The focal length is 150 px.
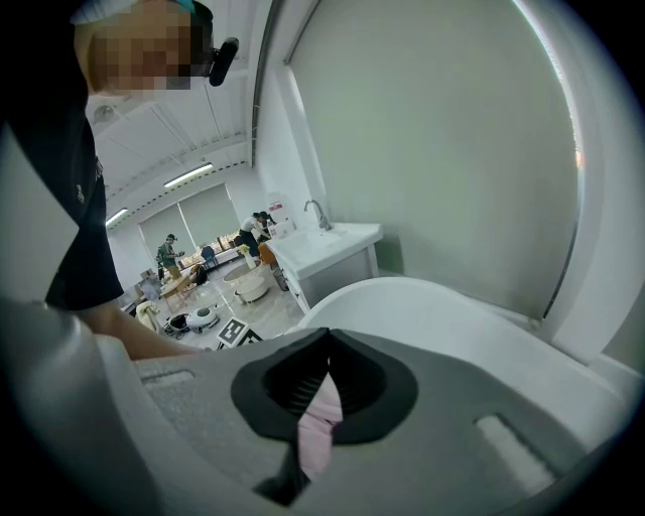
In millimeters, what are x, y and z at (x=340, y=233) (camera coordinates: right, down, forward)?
(99, -150, 1036)

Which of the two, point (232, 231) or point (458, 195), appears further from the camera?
point (232, 231)

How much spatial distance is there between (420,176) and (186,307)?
4.002m

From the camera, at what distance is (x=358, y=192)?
1037 millimetres

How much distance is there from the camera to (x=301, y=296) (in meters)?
0.735

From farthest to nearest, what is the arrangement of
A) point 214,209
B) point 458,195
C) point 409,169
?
point 214,209, point 409,169, point 458,195

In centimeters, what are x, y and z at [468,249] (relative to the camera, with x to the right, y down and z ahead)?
(63.6, -2.6, 53.5)

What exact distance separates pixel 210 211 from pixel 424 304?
18.891ft

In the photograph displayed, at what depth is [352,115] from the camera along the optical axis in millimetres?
755

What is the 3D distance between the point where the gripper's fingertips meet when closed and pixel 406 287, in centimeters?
58.2

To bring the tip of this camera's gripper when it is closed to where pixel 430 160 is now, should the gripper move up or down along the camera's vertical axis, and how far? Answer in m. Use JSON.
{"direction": "up", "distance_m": 0.471}

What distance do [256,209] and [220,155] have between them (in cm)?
200.7

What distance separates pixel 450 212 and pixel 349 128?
807 millimetres

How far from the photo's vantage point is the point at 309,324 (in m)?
0.496

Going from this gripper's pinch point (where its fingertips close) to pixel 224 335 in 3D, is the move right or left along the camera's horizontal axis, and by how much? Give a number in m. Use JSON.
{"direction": "left", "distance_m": 0.215}

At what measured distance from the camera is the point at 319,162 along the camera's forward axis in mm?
1289

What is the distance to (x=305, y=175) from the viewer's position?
131.4 cm

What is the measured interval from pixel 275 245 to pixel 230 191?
173.12 inches

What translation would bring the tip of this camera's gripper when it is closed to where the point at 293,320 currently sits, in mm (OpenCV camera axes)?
(-328, 639, 1404)

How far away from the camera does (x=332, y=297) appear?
57.4cm

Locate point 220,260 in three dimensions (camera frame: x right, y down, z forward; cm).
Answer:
(-364.4, 18.5, 466.1)

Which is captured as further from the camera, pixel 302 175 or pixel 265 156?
pixel 265 156

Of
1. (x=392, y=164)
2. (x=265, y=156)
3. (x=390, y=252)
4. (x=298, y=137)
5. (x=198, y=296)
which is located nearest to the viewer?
(x=392, y=164)

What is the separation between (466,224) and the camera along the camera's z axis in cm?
51.0

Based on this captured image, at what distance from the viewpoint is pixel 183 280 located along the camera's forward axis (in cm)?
285.1

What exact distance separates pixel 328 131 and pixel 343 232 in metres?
0.822
